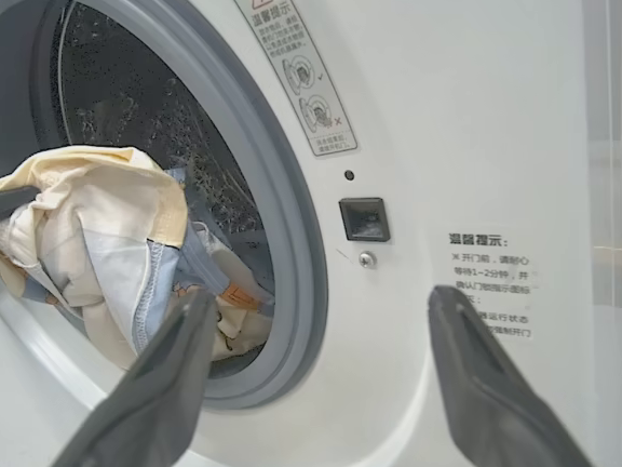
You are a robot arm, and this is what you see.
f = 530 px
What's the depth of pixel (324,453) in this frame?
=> Around 0.363 metres.
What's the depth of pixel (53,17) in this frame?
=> Around 0.390 metres.
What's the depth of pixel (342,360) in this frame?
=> Around 0.307 metres.
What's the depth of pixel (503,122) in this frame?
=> Around 0.178 metres.
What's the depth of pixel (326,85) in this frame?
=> Around 0.225 metres.
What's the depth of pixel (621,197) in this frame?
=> Around 0.231 metres.
